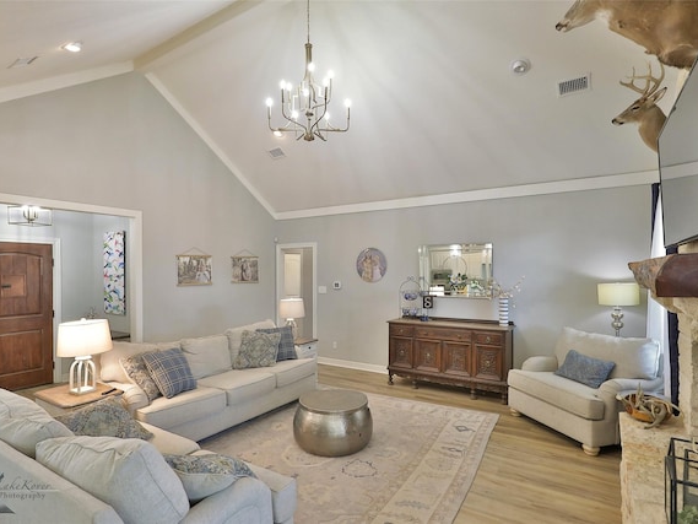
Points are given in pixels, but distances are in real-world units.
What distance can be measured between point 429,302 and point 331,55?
3.44m

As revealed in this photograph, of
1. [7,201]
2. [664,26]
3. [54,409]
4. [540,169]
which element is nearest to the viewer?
[664,26]

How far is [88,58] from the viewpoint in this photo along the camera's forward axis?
11.9ft

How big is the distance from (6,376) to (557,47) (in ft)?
24.1

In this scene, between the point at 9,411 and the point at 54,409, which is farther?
the point at 54,409

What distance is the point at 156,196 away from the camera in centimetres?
500

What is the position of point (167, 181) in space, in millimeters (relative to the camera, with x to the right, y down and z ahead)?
(-2487, -1110, 5146)

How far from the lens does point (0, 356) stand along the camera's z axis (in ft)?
16.1

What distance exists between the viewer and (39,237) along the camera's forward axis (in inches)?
208

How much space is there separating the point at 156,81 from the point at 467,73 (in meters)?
3.93

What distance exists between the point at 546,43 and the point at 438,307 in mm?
3465

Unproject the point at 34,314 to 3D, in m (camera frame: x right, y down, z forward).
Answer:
(-4.39, 0.74, 5.25)

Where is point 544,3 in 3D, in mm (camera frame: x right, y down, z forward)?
(1513, -2005, 2901)

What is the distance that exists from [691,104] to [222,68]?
4.41m

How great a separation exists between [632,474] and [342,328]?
4.65 metres

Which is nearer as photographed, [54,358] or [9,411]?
[9,411]

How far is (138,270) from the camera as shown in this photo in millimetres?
4767

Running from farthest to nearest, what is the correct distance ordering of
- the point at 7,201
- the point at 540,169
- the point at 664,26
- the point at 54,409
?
the point at 540,169 > the point at 7,201 > the point at 54,409 > the point at 664,26

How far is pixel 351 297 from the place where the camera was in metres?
6.27

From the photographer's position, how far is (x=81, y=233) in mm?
5857

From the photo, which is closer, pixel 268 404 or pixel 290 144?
pixel 268 404

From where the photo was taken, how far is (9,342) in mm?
4986

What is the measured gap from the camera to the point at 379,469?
3.00 m
